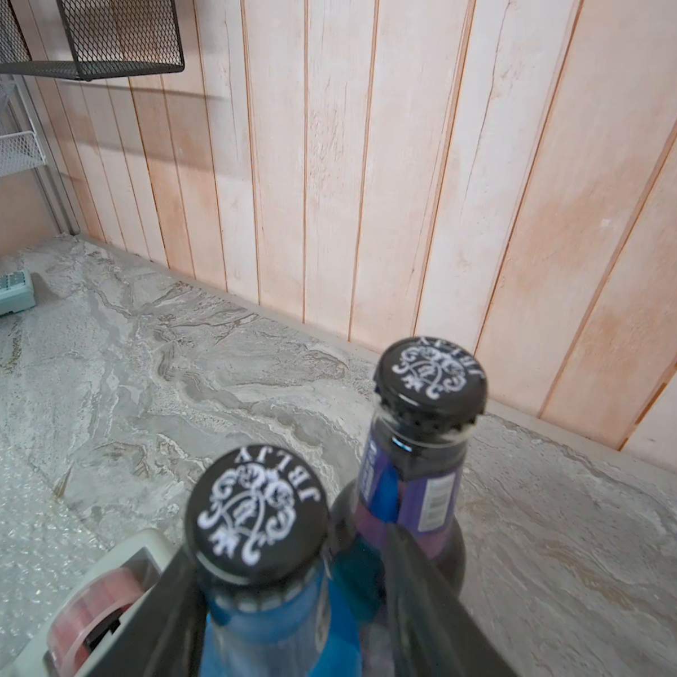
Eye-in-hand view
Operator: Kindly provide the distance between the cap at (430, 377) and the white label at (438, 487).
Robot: 3.0 cm
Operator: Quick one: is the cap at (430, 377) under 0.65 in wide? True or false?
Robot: false
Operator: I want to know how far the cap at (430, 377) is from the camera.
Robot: 9.6 cm
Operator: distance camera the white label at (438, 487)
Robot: 10.3 cm
